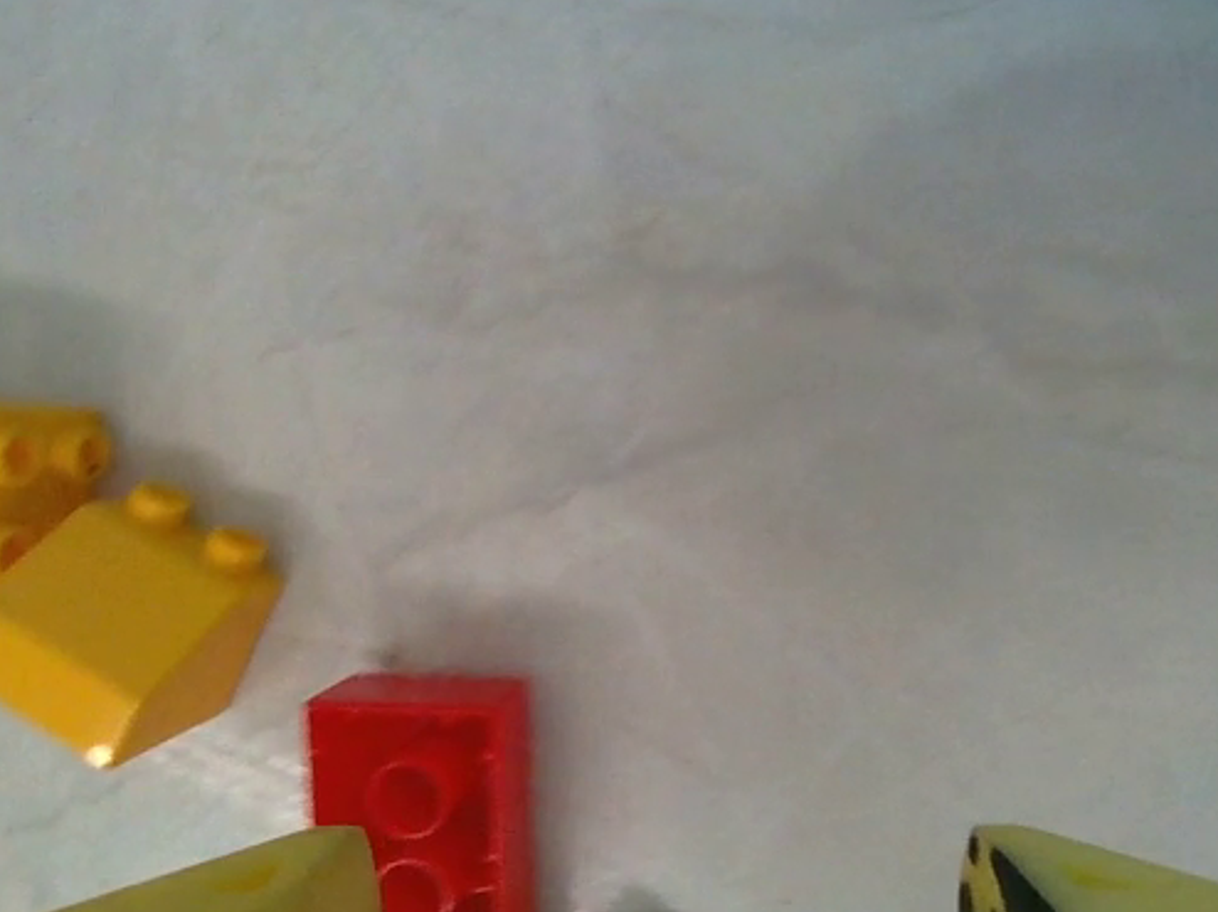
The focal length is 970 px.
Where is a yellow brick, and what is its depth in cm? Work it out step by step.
Location: (117, 634)
Edge pixels: (50, 730), (187, 522)
Span in pixels = √((187 − 50)² + (730 − 522)²) = 249 px
Real span ≈ 3.9 cm
Depth = focal length × real span ÷ span in pixels = 970 × 3.9 ÷ 249 = 15.2 cm
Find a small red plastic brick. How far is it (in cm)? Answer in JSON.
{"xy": [420, 762], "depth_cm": 14.9}
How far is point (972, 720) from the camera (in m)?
0.160
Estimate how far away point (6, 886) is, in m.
0.187
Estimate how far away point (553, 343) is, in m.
0.164
